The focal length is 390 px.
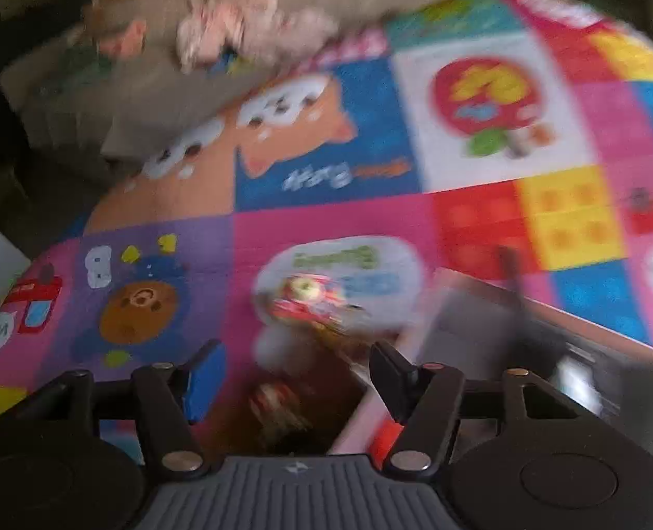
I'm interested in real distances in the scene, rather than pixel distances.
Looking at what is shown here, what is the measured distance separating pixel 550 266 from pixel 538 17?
1.133ft

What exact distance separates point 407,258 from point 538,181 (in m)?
0.158

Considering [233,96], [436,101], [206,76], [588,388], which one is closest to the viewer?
[588,388]

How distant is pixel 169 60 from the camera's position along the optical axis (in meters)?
1.163

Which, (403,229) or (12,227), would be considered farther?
(12,227)

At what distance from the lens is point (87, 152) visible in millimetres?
1160

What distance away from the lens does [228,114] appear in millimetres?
435

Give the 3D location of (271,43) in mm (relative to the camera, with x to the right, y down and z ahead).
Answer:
(-138, -593, 912)

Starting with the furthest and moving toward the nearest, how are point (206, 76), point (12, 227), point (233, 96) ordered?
point (12, 227)
point (206, 76)
point (233, 96)

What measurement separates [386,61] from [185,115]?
60.5cm

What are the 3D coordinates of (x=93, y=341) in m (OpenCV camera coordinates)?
(-0.217, 0.073, 0.312)

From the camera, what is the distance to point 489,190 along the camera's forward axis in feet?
1.153

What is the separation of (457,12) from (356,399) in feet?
1.604

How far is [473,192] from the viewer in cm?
35.5

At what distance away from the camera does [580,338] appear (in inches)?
7.86

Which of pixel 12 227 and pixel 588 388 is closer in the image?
pixel 588 388

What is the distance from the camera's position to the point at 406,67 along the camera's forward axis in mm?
413

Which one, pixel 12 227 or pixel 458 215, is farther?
pixel 12 227

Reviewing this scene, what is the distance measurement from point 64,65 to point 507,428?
1.902 meters

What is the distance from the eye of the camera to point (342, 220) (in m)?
0.367

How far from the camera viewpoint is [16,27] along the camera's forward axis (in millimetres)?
1308

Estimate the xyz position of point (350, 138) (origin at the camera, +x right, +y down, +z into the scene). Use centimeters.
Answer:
(2.6, -13.3, 39.5)

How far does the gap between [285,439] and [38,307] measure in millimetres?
331
